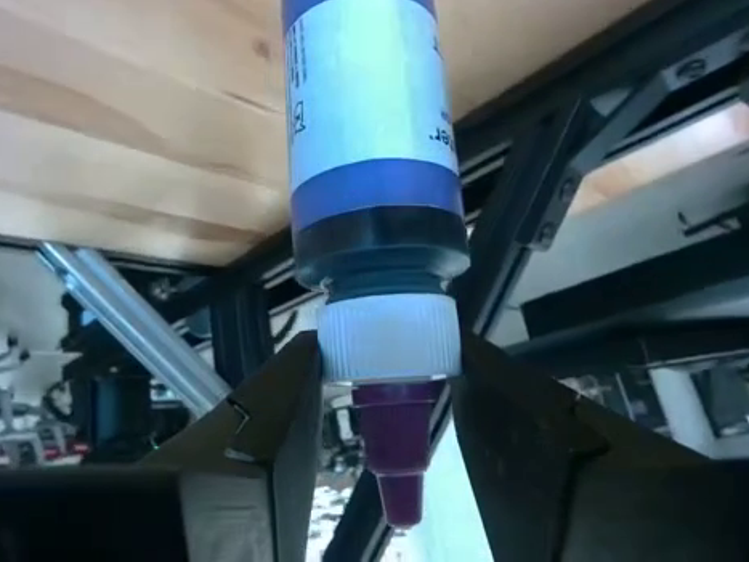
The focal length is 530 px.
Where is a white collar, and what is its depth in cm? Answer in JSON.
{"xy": [387, 331], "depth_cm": 8.9}
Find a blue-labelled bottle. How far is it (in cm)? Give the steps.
Position in the image: (366, 129)
Opposite edges: (296, 260), (467, 245)
Span in pixels = √((467 − 296)² + (260 − 245)²) = 172 px
Actual span ≈ 3.2 cm
Distance from the camera = focal length × actual span ÷ span in pixels = 530 × 3.2 ÷ 172 = 9.9 cm
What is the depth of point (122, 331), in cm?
28.7
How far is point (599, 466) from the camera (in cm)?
5.9
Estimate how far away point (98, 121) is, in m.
0.185
